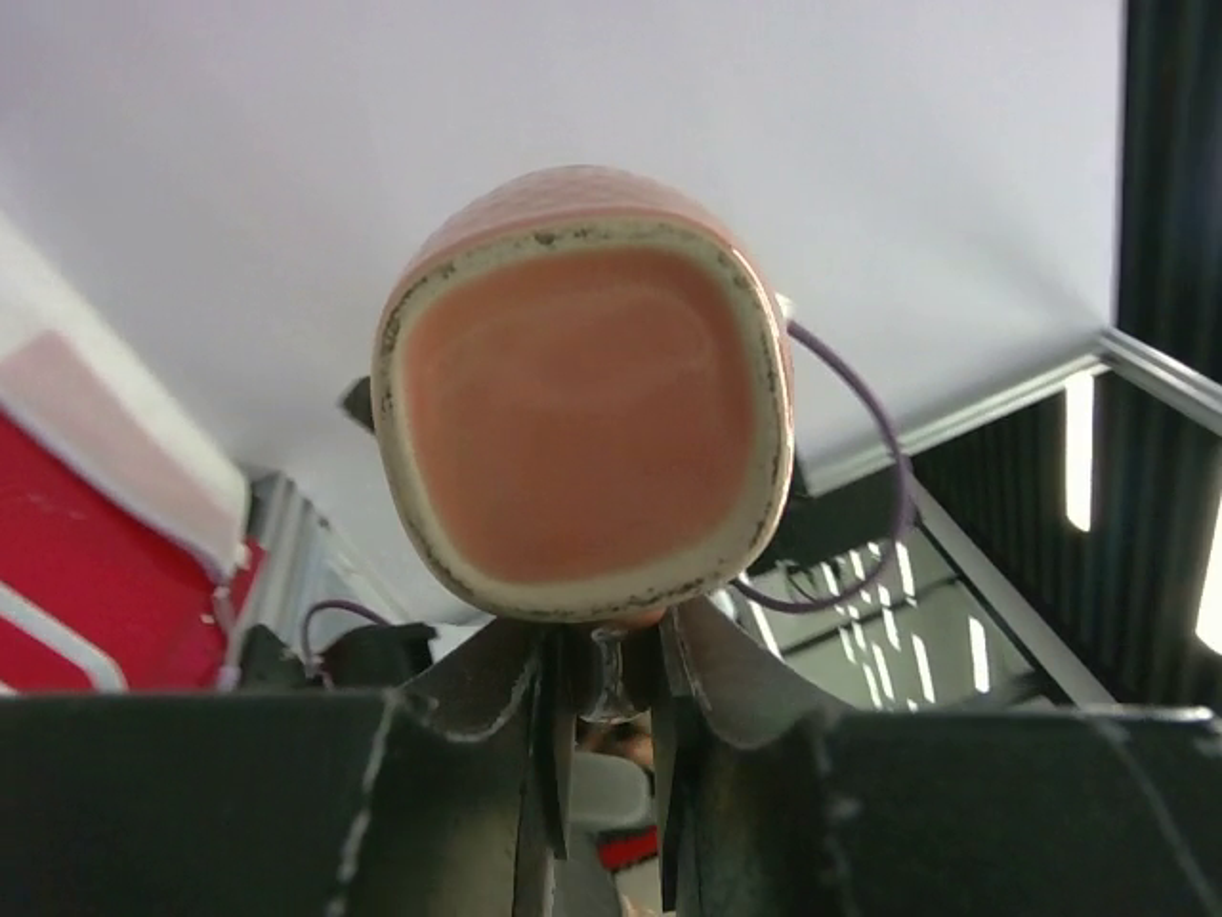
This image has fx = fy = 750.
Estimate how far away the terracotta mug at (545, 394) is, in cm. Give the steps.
Physical size ≈ 4.4 cm
Edge pixels: (376, 401), (790, 386)
Size in the image = √((790 − 376)² + (401 − 386)²) = 414 px
Distance = focal length × physical size / size in the image = 750 × 4.4 / 414 = 8.0 cm
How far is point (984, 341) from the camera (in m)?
0.866
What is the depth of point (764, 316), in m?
0.076
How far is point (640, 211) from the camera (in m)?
0.073
